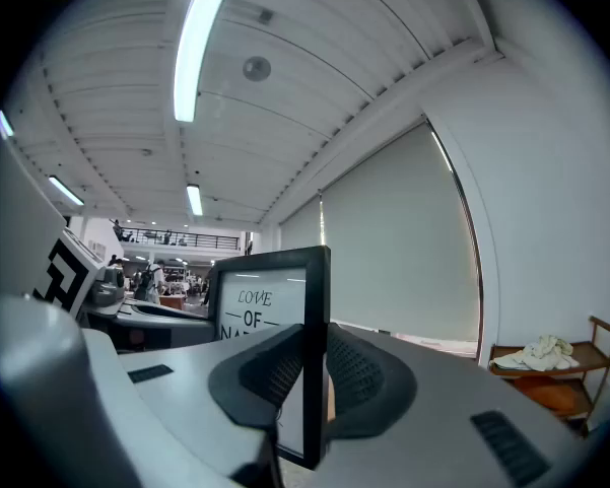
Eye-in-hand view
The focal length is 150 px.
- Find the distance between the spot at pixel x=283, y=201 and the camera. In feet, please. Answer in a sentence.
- The camera is 11.7 ft from the spot at pixel x=283, y=201.
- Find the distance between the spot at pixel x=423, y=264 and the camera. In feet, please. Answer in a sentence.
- The camera is 4.0 ft from the spot at pixel x=423, y=264.
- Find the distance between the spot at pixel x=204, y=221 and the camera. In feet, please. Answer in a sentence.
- The camera is 14.3 ft from the spot at pixel x=204, y=221.
